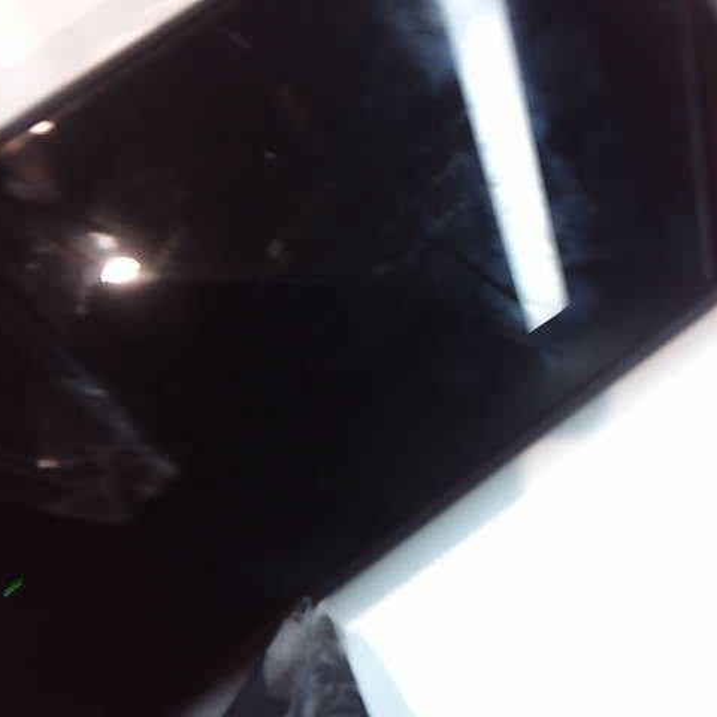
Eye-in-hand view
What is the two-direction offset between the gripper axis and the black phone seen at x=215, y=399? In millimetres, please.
left: 15 mm / up: 22 mm
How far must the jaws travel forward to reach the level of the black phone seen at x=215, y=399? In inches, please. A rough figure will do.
1 in
